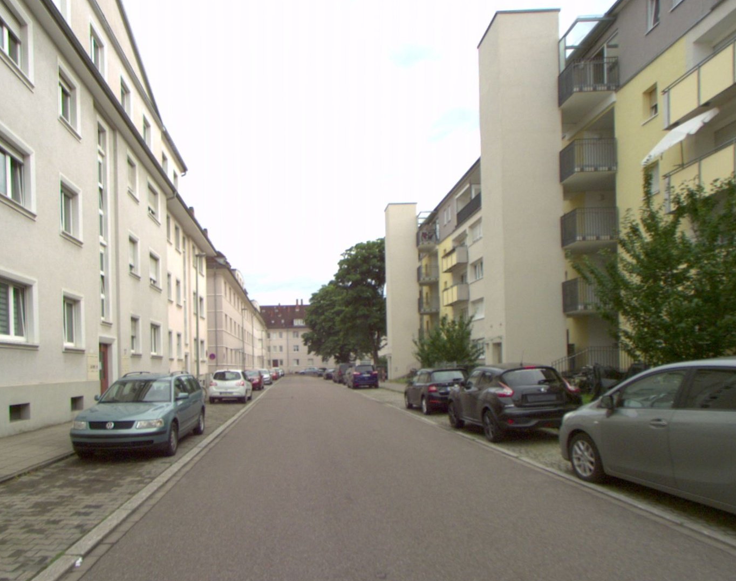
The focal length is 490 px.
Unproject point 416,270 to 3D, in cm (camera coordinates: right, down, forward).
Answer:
(398, -161, 4673)

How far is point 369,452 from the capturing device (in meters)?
8.97

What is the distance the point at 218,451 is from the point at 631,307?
36.4 ft

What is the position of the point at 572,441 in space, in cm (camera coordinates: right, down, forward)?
(276, 210, 704)

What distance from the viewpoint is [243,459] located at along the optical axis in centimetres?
835

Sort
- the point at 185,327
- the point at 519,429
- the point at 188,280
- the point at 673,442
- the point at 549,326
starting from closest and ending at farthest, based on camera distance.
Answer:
the point at 673,442 → the point at 519,429 → the point at 549,326 → the point at 185,327 → the point at 188,280

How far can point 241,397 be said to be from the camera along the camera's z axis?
781 inches

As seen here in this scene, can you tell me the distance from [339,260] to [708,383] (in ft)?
177

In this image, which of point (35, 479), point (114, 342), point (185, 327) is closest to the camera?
point (35, 479)

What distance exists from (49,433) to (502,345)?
18.5 meters

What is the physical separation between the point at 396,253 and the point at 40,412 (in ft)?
126

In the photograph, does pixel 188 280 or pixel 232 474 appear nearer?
pixel 232 474

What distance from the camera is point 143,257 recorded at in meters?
19.3

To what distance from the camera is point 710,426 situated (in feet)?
16.2

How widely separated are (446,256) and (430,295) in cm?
762

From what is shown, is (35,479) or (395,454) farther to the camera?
(395,454)

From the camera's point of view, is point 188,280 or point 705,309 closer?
point 705,309

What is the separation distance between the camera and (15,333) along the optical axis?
10.1 meters

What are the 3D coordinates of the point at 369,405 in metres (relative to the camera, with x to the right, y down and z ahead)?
(-0.02, 4.66, 19.67)

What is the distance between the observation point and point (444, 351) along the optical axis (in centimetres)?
3165

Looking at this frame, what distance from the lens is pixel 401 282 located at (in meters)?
46.4

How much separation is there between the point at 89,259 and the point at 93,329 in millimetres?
2112

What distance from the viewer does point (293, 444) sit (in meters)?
9.74
